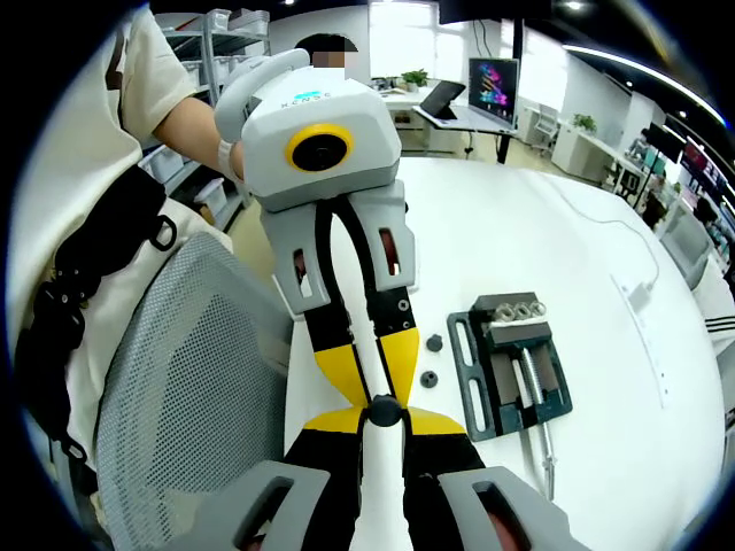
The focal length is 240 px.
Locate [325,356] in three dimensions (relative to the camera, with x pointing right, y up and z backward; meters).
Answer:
(-0.028, -0.034, -0.122)

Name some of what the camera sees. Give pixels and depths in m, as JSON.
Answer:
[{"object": "small dark rubber stopper", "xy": [384, 410], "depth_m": 0.117}, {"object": "vise", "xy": [510, 367], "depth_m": 0.216}]

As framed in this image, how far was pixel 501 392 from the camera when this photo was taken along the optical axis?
0.201 m

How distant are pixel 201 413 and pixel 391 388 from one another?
0.194 meters

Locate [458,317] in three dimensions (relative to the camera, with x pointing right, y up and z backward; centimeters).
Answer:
(9.5, -3.0, -27.7)

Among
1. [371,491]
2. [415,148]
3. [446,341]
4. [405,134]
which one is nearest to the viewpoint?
[371,491]

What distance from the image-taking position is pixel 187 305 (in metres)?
0.180

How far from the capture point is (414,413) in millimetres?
102

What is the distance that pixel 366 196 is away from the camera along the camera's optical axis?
4.99 inches

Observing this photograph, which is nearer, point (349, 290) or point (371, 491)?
point (371, 491)

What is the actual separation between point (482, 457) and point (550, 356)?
143 mm

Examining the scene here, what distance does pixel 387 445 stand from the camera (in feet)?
0.650

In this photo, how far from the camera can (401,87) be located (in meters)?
2.198

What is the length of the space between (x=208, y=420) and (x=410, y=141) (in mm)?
3517

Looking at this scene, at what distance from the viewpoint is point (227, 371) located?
0.687 ft

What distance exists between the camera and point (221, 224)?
147.0cm

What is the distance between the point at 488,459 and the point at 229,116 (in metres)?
0.318

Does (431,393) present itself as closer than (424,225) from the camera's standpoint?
Yes
